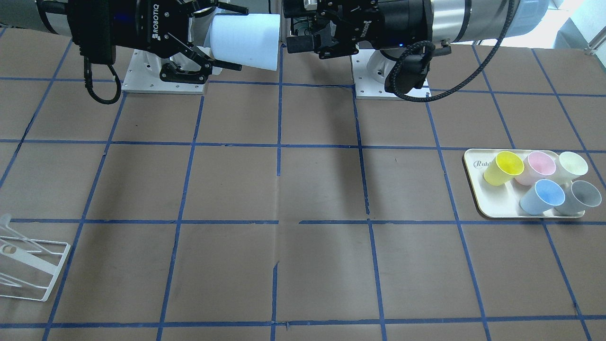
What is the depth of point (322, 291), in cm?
76.9
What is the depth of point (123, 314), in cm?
72.8
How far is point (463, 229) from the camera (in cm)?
86.5
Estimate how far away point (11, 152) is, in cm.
91.2
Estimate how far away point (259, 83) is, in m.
1.085
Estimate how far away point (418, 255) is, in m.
0.827
